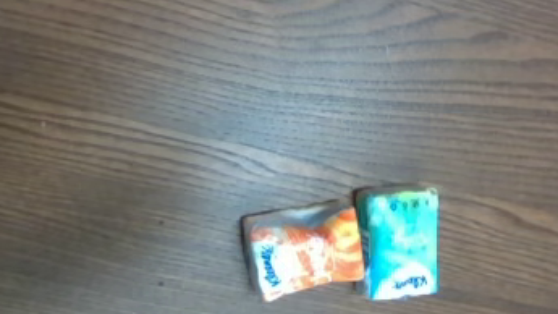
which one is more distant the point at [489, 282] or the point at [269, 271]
the point at [489, 282]
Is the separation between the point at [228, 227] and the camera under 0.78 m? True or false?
true
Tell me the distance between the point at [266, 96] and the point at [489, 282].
0.222 m
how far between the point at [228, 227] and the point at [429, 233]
0.136 m
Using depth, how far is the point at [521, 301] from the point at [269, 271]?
0.213 m
